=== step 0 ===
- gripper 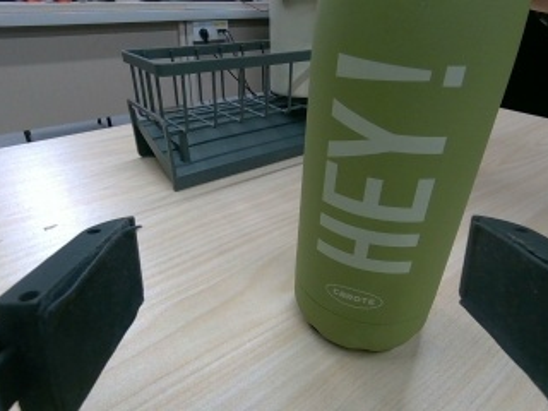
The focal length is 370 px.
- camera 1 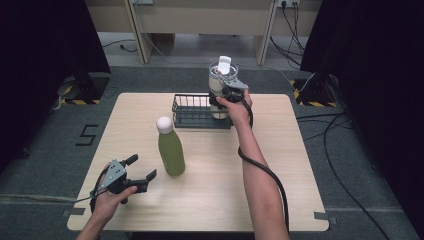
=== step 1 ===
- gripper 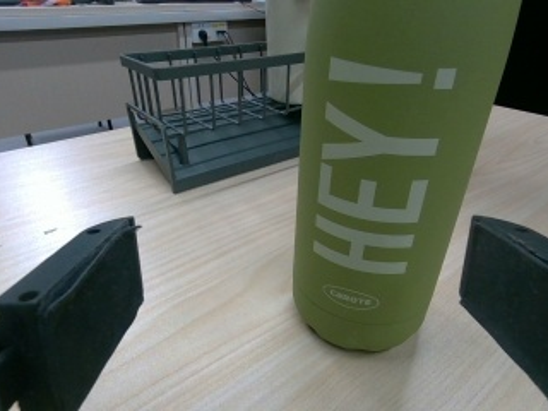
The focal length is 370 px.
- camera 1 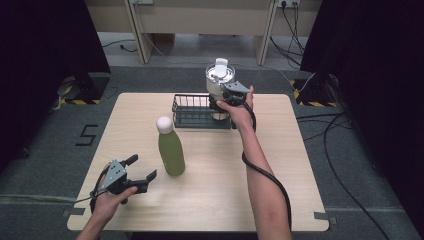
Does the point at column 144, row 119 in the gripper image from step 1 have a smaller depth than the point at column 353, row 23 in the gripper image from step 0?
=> No
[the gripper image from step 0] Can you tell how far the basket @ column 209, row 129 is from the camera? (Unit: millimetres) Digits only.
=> 366
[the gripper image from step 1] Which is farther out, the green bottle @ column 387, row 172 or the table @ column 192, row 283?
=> table
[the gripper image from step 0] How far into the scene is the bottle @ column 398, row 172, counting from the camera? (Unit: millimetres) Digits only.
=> 125
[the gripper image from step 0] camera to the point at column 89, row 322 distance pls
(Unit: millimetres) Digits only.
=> 72
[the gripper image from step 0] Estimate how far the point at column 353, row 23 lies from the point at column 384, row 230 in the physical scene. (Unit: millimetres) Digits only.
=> 71
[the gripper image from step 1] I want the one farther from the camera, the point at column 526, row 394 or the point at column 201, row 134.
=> point at column 201, row 134
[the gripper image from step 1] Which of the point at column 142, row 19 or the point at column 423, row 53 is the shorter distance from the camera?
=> point at column 423, row 53
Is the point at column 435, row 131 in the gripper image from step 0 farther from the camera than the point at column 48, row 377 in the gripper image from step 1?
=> Yes
